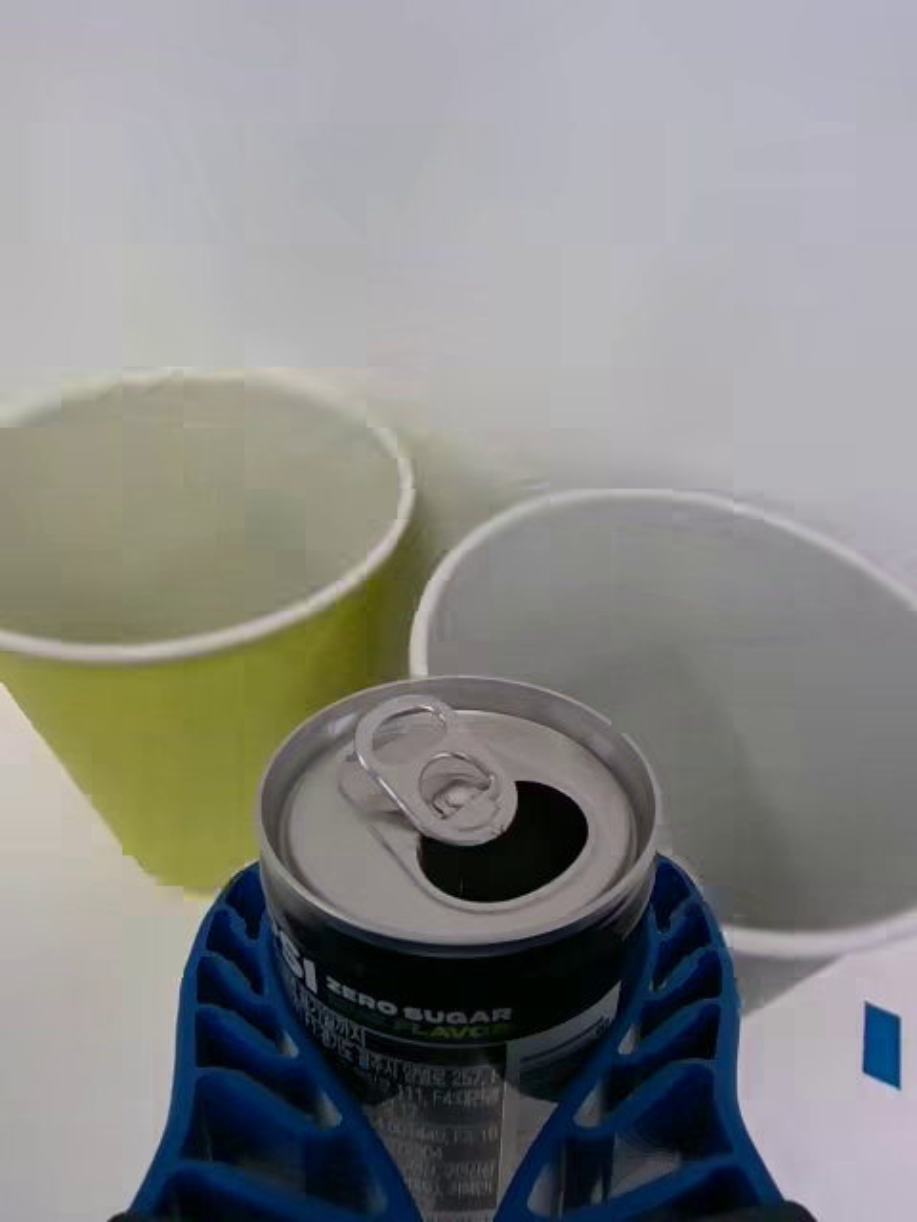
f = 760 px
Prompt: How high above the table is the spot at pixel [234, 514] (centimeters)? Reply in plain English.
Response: It's 15.0 centimetres up.

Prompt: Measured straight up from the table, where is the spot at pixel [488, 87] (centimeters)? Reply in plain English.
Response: Its height is 36.9 centimetres.

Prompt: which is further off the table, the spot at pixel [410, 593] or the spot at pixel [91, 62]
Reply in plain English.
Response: The spot at pixel [91, 62] is higher.

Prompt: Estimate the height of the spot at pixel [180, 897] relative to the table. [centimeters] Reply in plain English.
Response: It's 0.0 centimetres up.

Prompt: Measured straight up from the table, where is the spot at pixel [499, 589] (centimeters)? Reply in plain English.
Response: Its height is 19.6 centimetres.

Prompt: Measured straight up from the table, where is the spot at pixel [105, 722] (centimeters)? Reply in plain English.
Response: It's 17.8 centimetres up.

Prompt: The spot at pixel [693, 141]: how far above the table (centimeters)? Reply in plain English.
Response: It's 36.2 centimetres up.

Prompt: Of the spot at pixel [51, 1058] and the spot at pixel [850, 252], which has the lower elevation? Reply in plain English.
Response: It's the spot at pixel [51, 1058].

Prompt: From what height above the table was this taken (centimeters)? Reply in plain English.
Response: The camera is at 41.6 centimetres.

